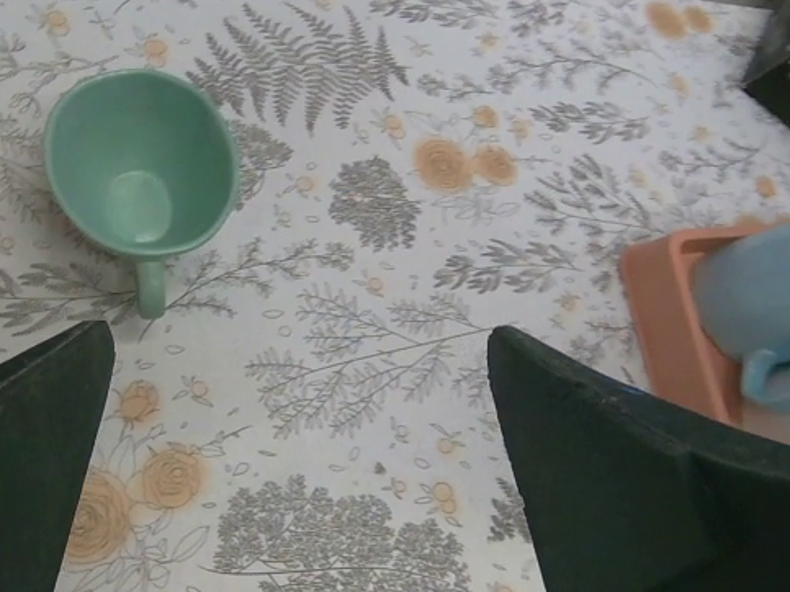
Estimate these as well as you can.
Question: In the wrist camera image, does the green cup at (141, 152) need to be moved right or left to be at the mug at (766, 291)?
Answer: right

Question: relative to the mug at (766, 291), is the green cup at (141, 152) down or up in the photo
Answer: up

